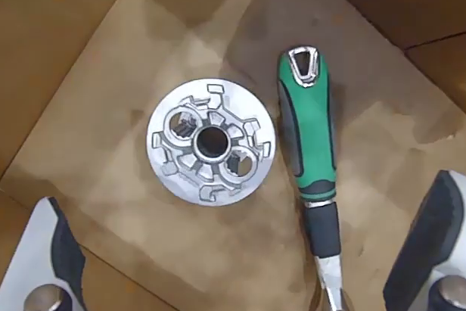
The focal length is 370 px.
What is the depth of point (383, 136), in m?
0.225
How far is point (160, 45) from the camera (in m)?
0.209
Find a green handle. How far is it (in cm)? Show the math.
Position in the image: (302, 80)
Edges: (301, 47), (312, 201)
Size in the image = sqrt((312 - 301)^2 + (201 - 47)^2) = 154 px
Real size: about 8.6 cm
Depth = focal length * real size / size in the image = 370 * 8.6 / 154 = 20.7 cm
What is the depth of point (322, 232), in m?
0.217
